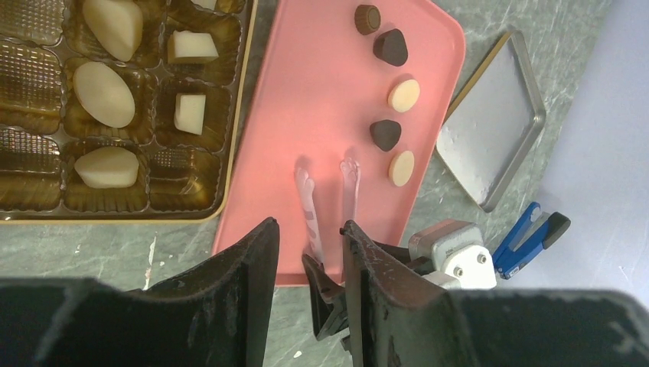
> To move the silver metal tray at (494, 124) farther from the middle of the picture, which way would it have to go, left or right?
right
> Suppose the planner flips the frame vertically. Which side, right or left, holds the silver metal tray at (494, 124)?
right
